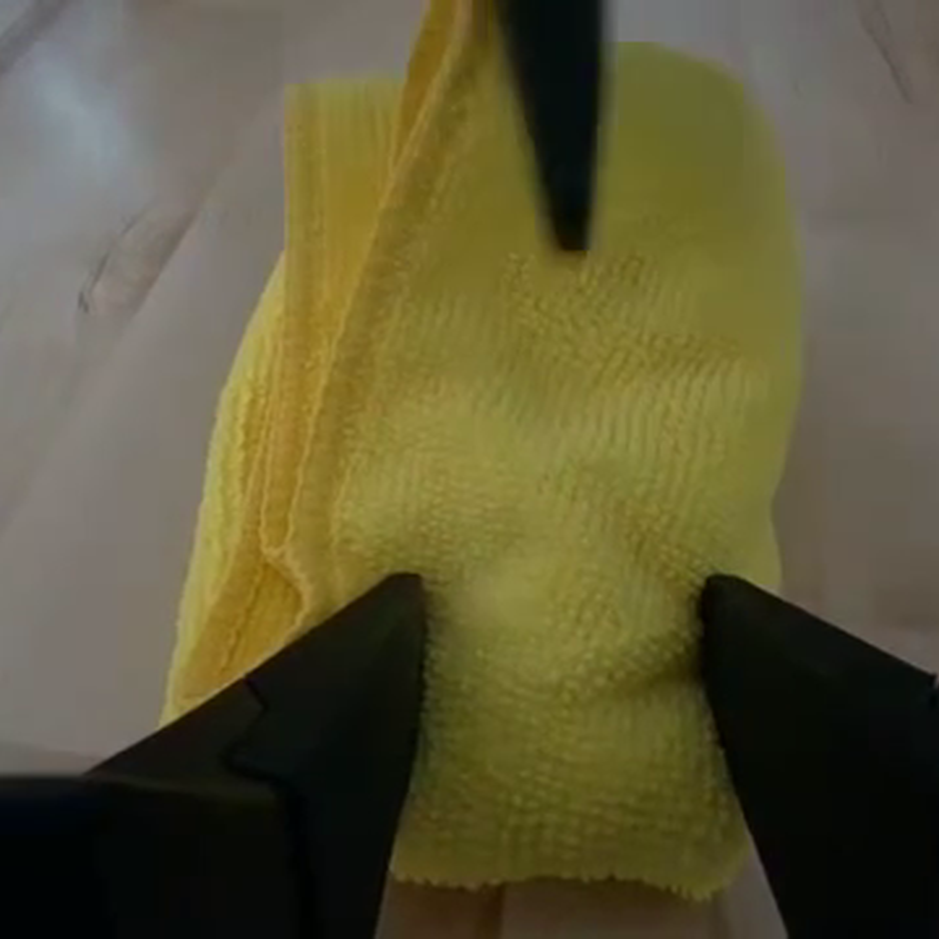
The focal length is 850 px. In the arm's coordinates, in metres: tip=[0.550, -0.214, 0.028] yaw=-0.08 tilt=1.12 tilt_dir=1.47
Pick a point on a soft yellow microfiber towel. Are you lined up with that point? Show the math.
Soft yellow microfiber towel: pixel (507, 416)
Where the gripper would land if lowered vertically: (577, 624)
Error right in the image ~ -0.010 m
Error up in the image ~ 0.019 m
Image right, in the arm's axes = (cos(yaw), sin(yaw)) = (cos(-0.08), sin(-0.08)) = (0.997, -0.080)
Image up, in the arm's axes = (-sin(yaw), cos(yaw)) = (0.080, 0.997)
Move = error right * image right + error up * image up = -0.010 * (0.997, -0.080) + 0.019 * (0.080, 0.997) = (-0.008, 0.020) m
Goal = tip + move = (0.550, -0.214) + (-0.008, 0.020) = (0.542, -0.194) m
Length of the move = sqrt((-0.008)**2 + 0.020**2) = 0.022 m
Lined up (within 0.02 m)? 0.022 >= 0.02, so no
